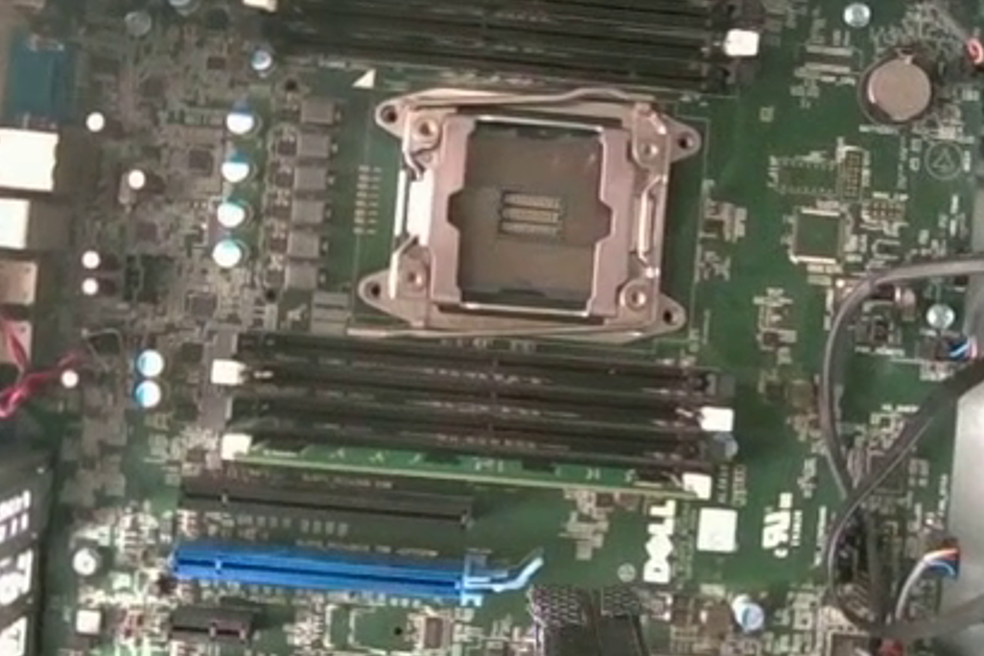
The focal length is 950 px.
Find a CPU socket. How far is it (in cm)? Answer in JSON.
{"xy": [532, 204], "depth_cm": 30.0}
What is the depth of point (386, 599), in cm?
30.0
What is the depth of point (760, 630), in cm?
30.3
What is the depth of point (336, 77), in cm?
30.1
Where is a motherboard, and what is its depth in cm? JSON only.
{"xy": [468, 228], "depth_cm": 29.8}
